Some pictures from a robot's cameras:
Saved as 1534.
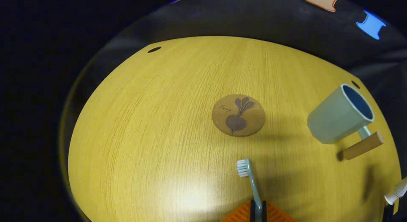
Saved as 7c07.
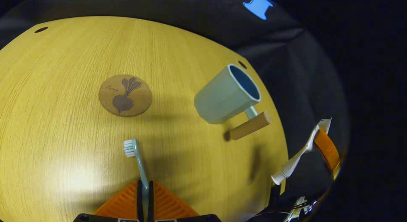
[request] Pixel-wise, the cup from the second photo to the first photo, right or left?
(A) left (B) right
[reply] B
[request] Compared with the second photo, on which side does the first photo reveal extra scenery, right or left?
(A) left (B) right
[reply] A
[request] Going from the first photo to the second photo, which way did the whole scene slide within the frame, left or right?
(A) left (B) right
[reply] A
